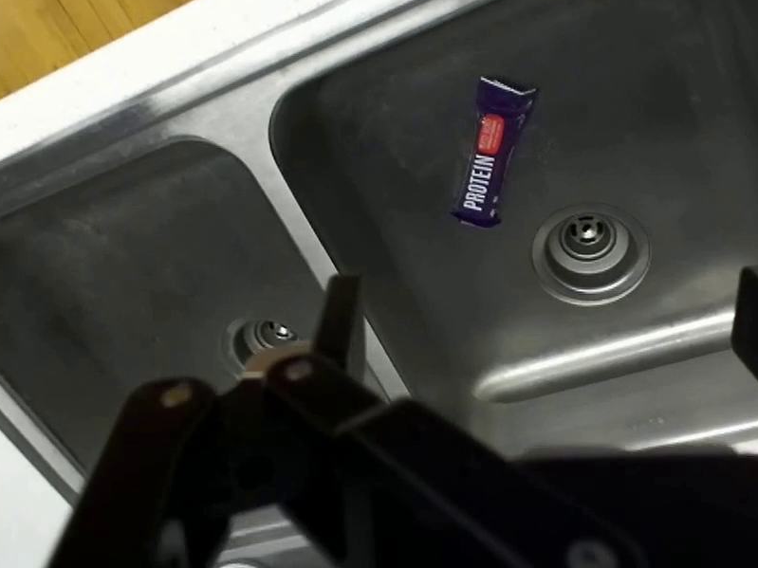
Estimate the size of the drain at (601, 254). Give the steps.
True span: about 10.9 cm
Endpoints: (532, 254), (649, 254)
Span in the image = 649 - 532 = 117 px
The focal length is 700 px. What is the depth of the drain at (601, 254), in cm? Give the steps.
Distance = focal length * true span / span in the image = 700 * 10.9 / 117 = 65.2 cm
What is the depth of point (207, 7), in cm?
48.8
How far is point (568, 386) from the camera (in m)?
0.696
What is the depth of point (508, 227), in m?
0.665
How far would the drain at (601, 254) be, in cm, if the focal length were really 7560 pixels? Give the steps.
Distance = focal length * true span / span in the image = 7560 * 10.9 / 117 = 704.3 cm
